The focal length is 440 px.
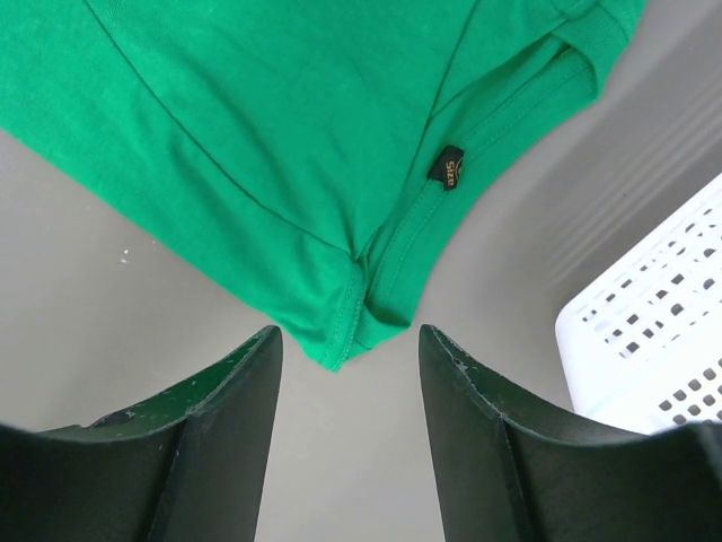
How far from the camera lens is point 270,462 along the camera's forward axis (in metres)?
0.269

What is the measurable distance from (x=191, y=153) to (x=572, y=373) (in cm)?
19.7

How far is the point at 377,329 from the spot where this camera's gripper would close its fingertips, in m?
0.080

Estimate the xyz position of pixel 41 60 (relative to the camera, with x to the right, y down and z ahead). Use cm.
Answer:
(-13.4, -9.0, 18.3)

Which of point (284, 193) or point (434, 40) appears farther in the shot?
point (284, 193)

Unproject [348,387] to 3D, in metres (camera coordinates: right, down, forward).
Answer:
(-0.007, 0.064, 0.249)

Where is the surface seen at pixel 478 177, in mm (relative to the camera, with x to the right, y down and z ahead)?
(55, -45, 204)

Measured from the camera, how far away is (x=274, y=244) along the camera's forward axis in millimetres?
214

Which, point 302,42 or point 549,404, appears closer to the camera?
point 549,404

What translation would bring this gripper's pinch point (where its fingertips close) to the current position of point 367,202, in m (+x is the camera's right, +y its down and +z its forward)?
(0.007, -0.054, 0.058)

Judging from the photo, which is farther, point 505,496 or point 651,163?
point 651,163

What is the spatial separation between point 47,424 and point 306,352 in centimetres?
16.3

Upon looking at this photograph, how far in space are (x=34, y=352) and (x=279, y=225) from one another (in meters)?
0.157

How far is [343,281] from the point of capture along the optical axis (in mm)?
221

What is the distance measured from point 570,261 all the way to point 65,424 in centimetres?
29.6

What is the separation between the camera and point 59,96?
7.43 inches

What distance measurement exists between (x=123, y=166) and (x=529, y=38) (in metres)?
0.185

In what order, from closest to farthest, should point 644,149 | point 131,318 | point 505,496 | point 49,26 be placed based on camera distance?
point 505,496 < point 49,26 < point 644,149 < point 131,318

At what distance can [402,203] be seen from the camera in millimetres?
209

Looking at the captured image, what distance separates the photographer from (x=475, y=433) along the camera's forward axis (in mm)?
81

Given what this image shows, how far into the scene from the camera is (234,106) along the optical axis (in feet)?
0.628

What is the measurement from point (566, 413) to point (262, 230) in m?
0.164

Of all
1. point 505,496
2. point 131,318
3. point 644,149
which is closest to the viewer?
point 505,496

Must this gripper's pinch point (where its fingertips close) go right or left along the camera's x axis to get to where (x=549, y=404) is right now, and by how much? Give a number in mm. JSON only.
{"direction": "right", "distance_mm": 40}

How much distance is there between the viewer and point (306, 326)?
0.755ft

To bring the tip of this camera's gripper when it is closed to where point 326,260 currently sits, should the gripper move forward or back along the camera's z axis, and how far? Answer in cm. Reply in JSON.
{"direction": "forward", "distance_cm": 6.8}

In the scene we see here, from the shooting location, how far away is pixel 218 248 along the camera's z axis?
0.707 ft
